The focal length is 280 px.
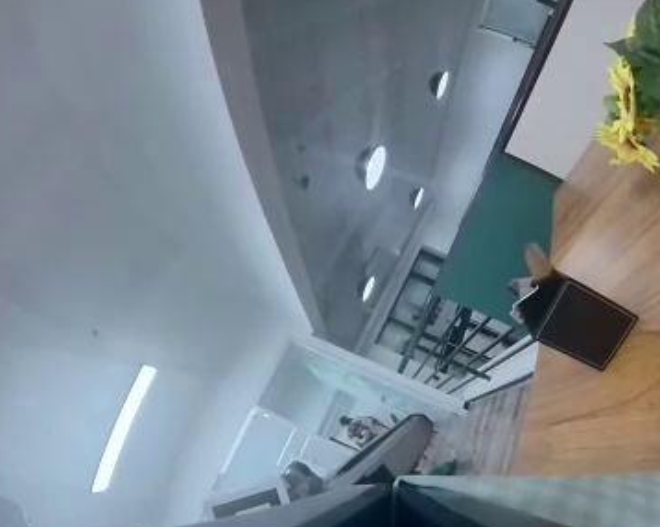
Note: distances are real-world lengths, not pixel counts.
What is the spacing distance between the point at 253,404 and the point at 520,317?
3.10 metres

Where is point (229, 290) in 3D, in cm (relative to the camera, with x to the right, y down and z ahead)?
(-111.8, 26.2, 314.2)

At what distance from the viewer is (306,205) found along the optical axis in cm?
373.8

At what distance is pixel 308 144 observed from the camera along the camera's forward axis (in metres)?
3.54

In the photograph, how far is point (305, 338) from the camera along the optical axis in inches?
125.72

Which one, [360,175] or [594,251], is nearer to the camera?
[594,251]

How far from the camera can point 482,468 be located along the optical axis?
1.55 metres

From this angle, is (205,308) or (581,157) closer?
(581,157)

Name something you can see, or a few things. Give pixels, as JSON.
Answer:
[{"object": "pouch", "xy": [616, 511]}]

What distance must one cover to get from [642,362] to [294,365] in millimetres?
3459

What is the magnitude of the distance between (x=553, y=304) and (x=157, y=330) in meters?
2.93

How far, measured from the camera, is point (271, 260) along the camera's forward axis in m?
2.29

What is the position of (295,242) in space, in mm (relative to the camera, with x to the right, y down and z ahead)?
(-264, -166, 2260)

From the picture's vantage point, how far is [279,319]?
334.7 cm

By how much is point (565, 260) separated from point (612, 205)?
0.16 m

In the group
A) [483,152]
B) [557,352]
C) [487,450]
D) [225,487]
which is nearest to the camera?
[557,352]

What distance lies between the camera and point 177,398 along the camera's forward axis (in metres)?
2.76

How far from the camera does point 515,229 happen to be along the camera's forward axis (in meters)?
0.85
